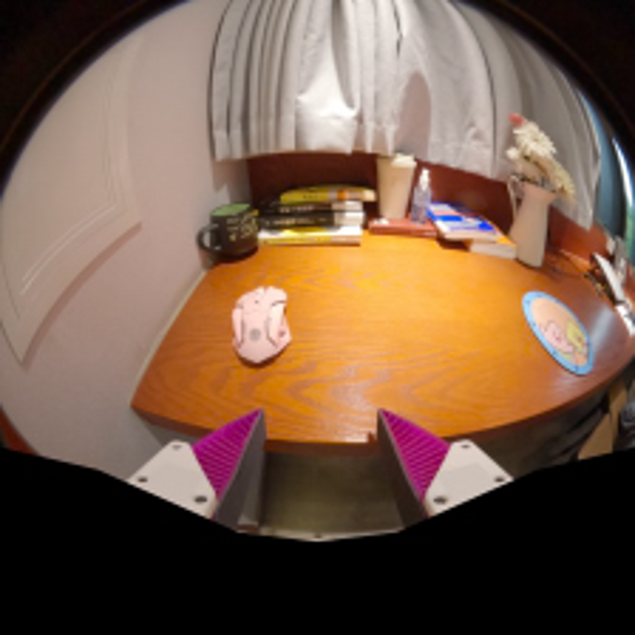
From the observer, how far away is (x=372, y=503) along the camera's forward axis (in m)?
0.718

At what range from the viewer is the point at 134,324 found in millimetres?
250

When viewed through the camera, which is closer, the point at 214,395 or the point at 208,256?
the point at 214,395

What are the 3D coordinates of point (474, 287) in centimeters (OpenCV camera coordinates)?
(27.4, -5.1, 36.9)

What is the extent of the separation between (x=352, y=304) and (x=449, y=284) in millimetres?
179

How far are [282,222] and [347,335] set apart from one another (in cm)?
31.2

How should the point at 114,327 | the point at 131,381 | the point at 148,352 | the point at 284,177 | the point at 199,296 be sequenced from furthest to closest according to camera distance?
the point at 284,177 → the point at 199,296 → the point at 148,352 → the point at 131,381 → the point at 114,327

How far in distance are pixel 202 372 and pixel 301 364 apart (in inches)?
4.67

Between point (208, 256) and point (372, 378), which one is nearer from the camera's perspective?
point (372, 378)

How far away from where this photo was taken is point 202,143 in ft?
1.101

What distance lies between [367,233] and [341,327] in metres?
0.304

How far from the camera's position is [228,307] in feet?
1.157

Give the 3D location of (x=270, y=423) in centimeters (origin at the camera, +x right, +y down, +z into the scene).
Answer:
(-4.5, 10.2, 21.9)

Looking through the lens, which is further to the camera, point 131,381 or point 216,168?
point 216,168

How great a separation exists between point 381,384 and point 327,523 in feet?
2.654

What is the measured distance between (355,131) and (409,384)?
40.4cm

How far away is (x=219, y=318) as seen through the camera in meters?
0.334

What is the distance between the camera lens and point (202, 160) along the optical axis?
1.163ft

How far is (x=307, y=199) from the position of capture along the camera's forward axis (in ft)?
1.622

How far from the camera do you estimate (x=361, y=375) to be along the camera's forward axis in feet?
0.844

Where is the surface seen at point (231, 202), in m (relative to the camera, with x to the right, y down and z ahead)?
(-0.203, -0.266, 0.510)

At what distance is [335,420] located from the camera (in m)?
0.220

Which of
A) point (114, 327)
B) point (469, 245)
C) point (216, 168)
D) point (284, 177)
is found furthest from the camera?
point (284, 177)
